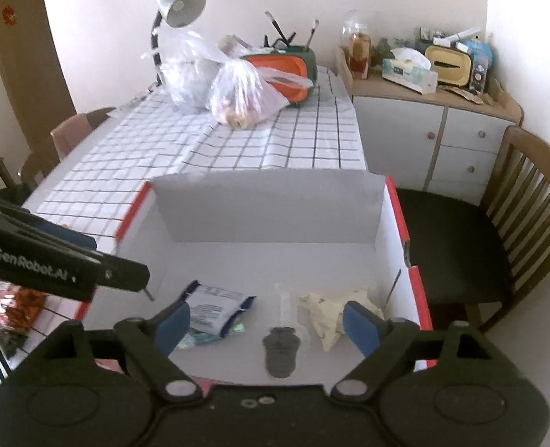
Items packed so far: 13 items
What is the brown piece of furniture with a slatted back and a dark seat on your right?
A wooden chair
Could you check which is nearer to the camera, the cabinet at (433, 128) or the lamp at (179, 2)? Use a full sentence.
Weighing the cabinet at (433, 128) against the lamp at (179, 2) for camera distance, the nearer is the lamp.
The orange case at (282, 66) is how far from the camera, in centimeters? Roughly is fine. Use a full sentence.
The orange case at (282, 66) lies at roughly 59 cm from the camera.
Tell me the distance between the camera and the red-edged white box at (397, 221). I need it in centimeters. Roughly is fine. Use a full sentence.
The red-edged white box at (397, 221) appears at a camera distance of 24 cm.
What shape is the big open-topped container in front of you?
Rectangular box
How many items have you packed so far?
I have packed 13 items so far.
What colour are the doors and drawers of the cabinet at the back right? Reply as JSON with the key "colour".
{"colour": "white"}
What depth does the camera see the cream-coloured wrapped snack at (326, 315) at, in centimeters? Roughly is fine. Use a full sentence.
The camera sees the cream-coloured wrapped snack at (326, 315) at a depth of 25 cm.
